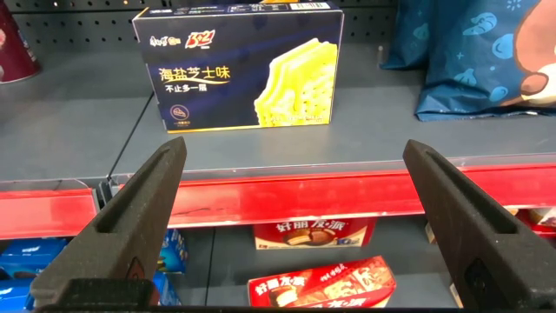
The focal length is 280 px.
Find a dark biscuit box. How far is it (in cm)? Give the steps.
Pixel: (239, 64)
Endpoints: (148, 71), (337, 61)
Apparent size = sqrt((337 - 148)^2 + (71 - 61)^2) = 189 px
True size: about 16.9 cm
Depth = focal length * true size / apparent size = 280 * 16.9 / 189 = 25.0 cm
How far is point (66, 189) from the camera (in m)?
0.231
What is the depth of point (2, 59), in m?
0.346
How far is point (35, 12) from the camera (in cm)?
42.0
